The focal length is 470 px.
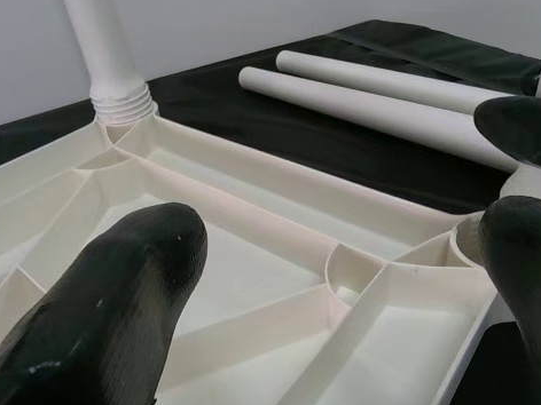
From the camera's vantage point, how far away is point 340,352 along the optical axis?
209 millimetres

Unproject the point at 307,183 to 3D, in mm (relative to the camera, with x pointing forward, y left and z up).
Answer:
(313, -25, 13)

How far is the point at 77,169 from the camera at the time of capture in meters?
0.361

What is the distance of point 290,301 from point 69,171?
21.8cm

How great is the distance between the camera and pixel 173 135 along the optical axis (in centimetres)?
38.8

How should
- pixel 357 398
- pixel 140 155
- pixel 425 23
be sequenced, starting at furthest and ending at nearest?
1. pixel 425 23
2. pixel 140 155
3. pixel 357 398

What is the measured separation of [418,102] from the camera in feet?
1.400

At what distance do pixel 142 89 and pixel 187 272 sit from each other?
0.321m

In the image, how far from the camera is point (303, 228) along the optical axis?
26.8 centimetres

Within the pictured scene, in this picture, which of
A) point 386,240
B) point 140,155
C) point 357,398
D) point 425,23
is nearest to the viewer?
point 357,398

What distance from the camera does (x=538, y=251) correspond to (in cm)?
7.9

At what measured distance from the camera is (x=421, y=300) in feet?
0.749

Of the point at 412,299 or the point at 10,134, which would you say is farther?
the point at 10,134

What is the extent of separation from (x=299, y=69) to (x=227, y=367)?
40.2cm

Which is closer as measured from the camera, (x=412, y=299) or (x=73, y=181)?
(x=412, y=299)

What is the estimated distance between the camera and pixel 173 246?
8.7 centimetres

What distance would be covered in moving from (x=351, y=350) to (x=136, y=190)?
216 millimetres

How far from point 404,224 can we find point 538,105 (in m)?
0.110

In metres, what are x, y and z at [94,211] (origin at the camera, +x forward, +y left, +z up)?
(0.338, 0.122, -0.006)

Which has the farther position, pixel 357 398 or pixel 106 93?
pixel 106 93

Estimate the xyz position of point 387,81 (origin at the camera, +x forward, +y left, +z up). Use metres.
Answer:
(0.453, -0.116, 0.119)

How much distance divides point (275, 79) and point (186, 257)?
17.39 inches

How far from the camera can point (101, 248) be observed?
0.075m
